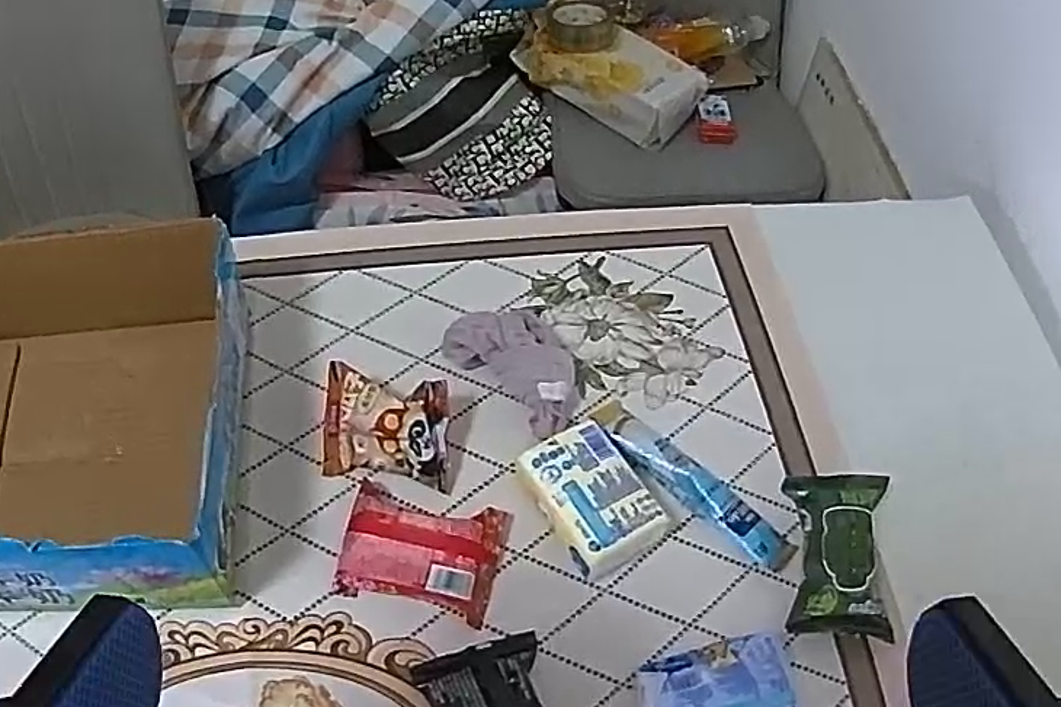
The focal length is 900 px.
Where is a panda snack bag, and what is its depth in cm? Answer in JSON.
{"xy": [384, 425], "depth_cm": 59.1}
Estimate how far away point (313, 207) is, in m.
1.212
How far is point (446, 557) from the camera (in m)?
0.553
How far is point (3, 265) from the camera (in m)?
0.590
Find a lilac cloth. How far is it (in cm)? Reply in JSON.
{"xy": [510, 352], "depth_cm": 66.9}
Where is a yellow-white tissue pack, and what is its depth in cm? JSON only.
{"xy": [592, 498], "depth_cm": 56.5}
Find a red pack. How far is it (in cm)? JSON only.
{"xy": [420, 556], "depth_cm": 55.1}
